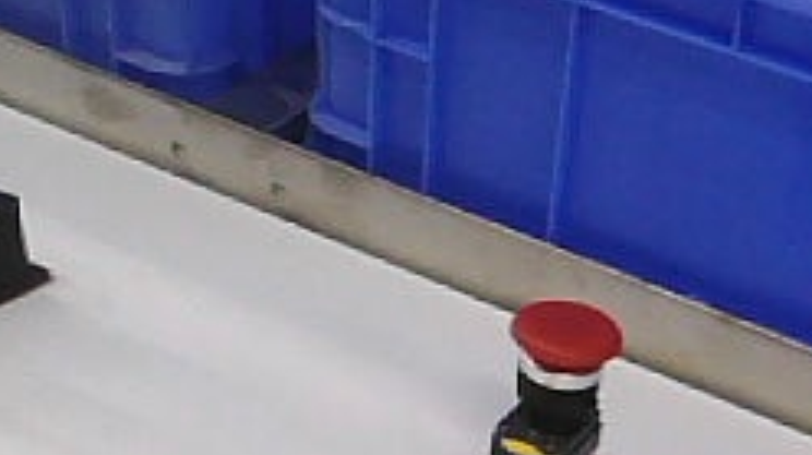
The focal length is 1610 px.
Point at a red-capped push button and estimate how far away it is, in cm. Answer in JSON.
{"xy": [568, 335], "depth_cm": 54.3}
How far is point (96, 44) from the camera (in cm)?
76.9
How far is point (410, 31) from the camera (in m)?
0.676
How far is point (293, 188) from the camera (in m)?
0.735
